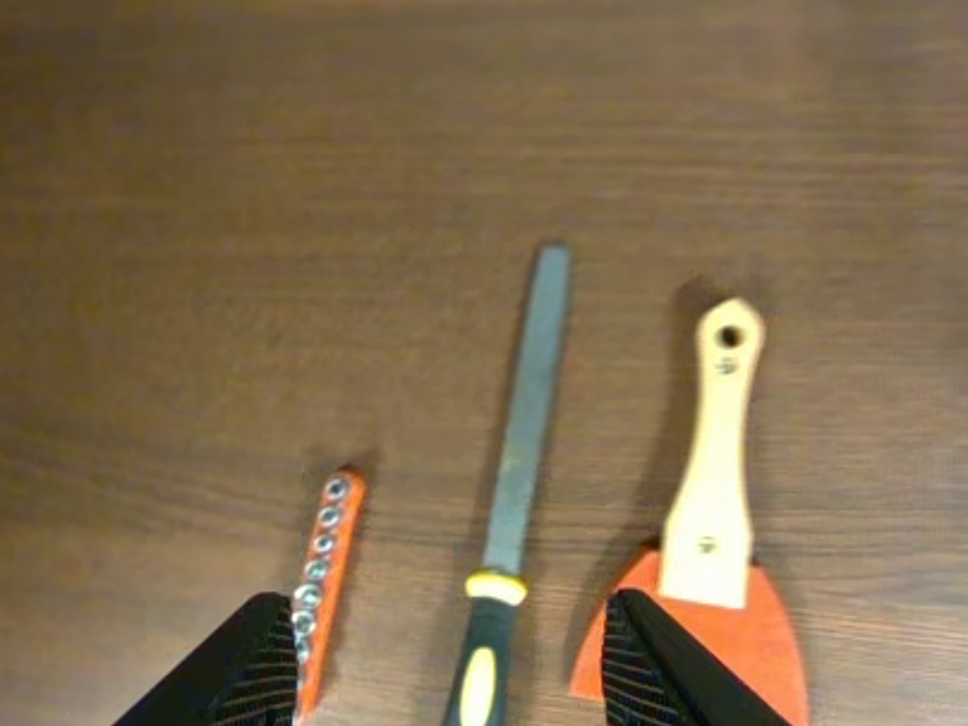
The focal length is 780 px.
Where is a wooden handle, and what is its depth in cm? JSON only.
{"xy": [705, 542], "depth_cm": 32.7}
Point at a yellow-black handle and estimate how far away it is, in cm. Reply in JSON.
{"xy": [504, 585], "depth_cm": 34.3}
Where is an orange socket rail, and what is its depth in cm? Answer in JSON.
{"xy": [343, 494], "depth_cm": 36.7}
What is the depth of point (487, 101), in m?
0.380
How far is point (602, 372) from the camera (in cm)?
35.8
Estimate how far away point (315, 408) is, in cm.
38.5
